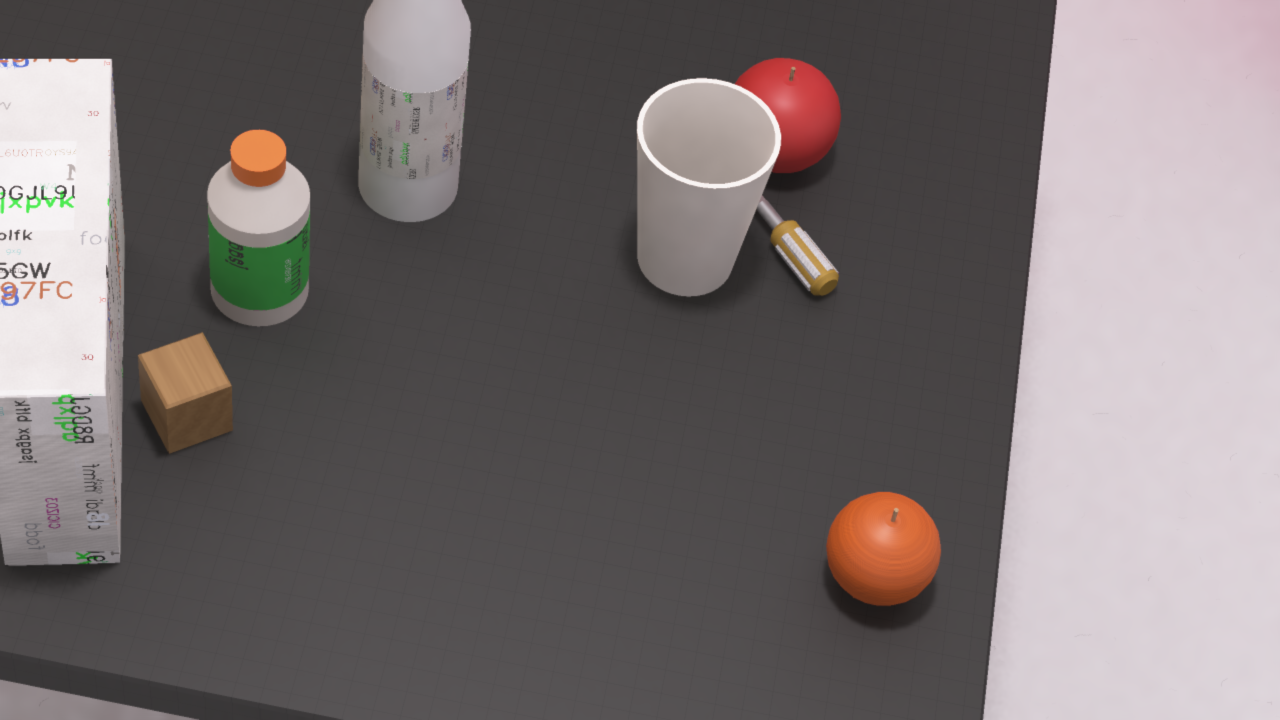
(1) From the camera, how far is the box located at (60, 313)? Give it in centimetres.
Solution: 136 centimetres.
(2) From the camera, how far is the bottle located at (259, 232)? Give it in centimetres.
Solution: 150 centimetres.
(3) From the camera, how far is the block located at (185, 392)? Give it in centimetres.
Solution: 148 centimetres.
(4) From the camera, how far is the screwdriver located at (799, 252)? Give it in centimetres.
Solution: 161 centimetres.
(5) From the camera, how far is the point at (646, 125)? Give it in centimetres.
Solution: 155 centimetres.
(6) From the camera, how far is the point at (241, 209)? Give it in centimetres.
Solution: 149 centimetres.
